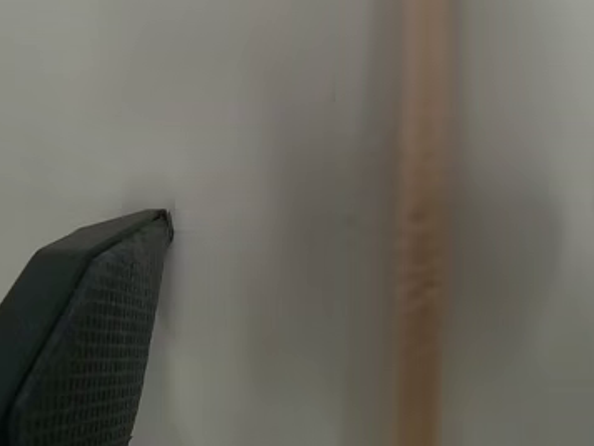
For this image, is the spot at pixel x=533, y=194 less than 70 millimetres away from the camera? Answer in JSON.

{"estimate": false}

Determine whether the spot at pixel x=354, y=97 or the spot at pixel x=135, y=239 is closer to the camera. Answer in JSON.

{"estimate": "spot at pixel x=135, y=239"}

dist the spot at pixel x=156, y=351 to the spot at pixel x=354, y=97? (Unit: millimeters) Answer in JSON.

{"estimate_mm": 51}

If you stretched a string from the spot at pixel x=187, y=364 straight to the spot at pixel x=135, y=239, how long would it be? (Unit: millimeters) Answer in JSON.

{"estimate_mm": 24}

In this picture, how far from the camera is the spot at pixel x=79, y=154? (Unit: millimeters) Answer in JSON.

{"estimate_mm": 108}

